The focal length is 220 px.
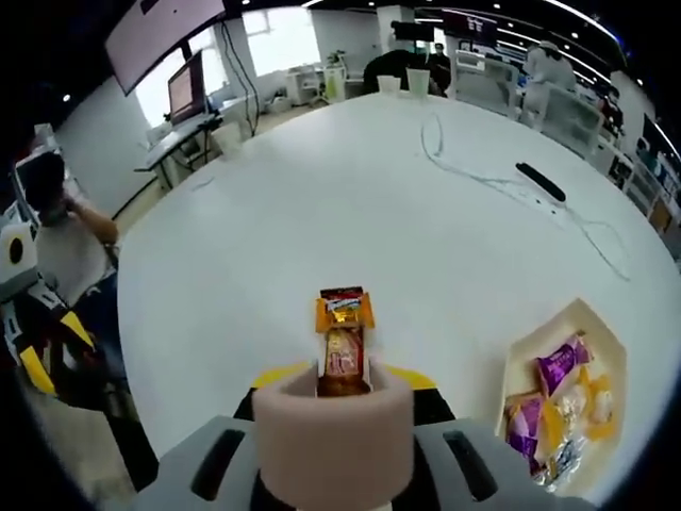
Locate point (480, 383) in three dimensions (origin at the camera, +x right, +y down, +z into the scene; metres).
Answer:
(0.109, 0.097, 0.137)

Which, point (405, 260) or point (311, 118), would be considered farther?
point (311, 118)

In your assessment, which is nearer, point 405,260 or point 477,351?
point 477,351

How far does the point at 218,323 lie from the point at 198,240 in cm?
15.8

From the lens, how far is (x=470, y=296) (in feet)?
0.607

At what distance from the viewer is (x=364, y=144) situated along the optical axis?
0.396m

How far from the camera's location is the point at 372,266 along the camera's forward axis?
220mm

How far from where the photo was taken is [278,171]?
0.369m

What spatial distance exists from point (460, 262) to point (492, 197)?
5.70 inches

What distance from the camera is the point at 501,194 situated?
10.53 inches

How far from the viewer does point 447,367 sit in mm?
152

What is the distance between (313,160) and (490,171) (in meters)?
0.315

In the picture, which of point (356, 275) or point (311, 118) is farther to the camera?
point (311, 118)

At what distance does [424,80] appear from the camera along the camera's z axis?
546 mm

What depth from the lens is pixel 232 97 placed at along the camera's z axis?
293.2cm

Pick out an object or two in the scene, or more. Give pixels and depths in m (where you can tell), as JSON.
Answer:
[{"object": "pale hexagonal tray", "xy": [604, 344]}, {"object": "white table", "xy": [320, 212], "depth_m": 0.281}, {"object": "orange-wrapped snack", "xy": [341, 351], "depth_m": 0.146}]

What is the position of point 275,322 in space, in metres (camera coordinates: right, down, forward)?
(-0.064, 0.054, 0.196)

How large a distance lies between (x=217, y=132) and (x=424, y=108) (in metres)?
0.603
